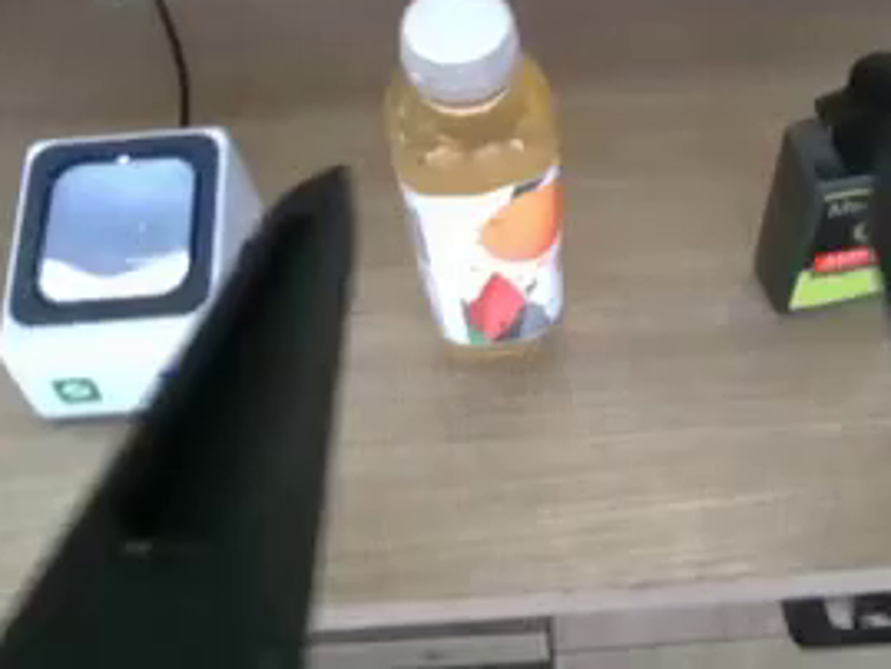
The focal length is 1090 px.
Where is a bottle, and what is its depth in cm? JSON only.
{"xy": [468, 104], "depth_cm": 37.0}
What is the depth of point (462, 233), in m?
0.41
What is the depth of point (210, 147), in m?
0.49
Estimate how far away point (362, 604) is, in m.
0.45
